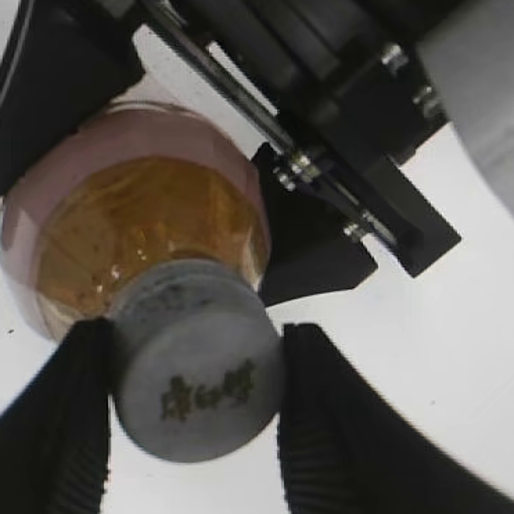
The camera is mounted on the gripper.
Question: The bottle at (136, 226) — how much sideways and how much up or down to line up? No need to be exact. Tell me briefly.
Answer: 1cm left and 2cm up in the gripper's own frame.

Question: Tell me how much farther the gripper must advance to line up with the bottle. No need to be exact. Tell me briefly.
Answer: About 2cm.

